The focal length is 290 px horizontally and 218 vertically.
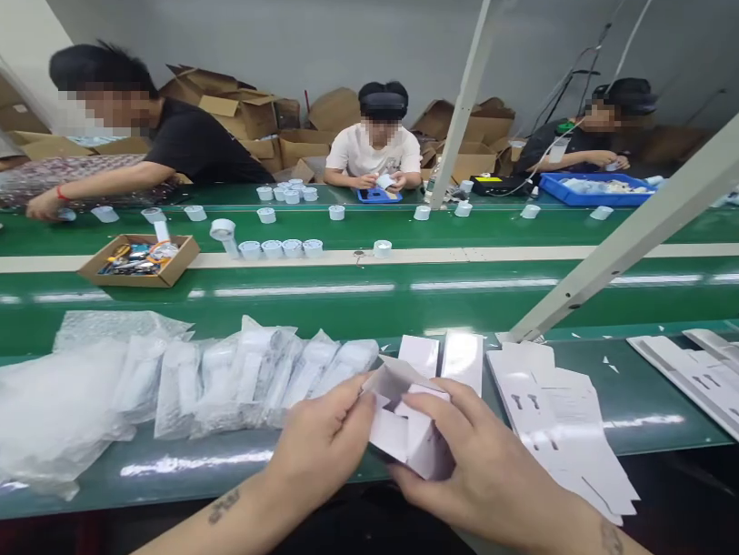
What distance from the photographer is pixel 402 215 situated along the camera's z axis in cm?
110.1

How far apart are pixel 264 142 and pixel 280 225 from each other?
234.7 cm

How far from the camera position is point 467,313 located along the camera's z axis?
2.464ft

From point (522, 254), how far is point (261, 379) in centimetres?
88.2

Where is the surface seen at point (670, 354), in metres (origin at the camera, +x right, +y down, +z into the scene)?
(0.688, 0.232, 0.669)

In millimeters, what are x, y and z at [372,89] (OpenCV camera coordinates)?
(10, -911, 980)

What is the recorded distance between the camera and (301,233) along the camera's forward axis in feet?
3.524

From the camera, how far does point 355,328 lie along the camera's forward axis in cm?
70.4

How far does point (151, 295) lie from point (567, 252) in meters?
1.288

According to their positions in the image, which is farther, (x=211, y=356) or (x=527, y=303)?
(x=527, y=303)

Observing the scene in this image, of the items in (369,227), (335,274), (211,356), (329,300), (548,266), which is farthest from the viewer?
(369,227)

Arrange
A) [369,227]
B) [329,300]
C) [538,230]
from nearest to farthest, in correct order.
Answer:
[329,300] < [369,227] < [538,230]

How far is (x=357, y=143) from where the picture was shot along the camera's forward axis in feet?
4.053

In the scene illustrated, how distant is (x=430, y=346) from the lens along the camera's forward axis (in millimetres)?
579

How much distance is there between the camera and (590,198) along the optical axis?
45.22 inches

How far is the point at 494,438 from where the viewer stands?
0.228m

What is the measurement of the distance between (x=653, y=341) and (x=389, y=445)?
2.651 ft

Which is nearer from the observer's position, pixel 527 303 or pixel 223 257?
pixel 527 303

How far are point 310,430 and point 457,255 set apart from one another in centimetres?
79.2

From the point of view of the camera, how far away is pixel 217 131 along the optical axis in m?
1.059

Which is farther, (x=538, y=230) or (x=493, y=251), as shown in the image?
(x=538, y=230)

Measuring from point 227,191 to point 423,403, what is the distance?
1.303 meters

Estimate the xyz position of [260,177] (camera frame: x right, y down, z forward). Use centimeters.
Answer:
(-50.7, -61.9, 130.3)
